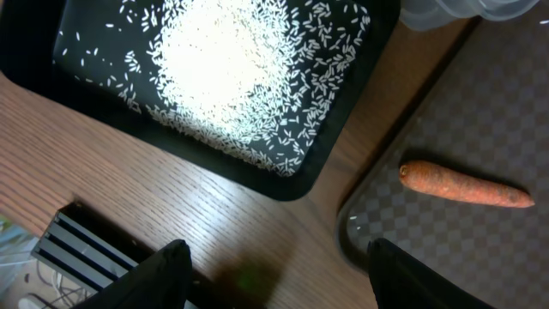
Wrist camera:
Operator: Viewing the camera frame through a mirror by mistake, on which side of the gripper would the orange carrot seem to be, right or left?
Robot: Left.
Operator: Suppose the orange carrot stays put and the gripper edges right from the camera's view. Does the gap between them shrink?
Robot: Yes.
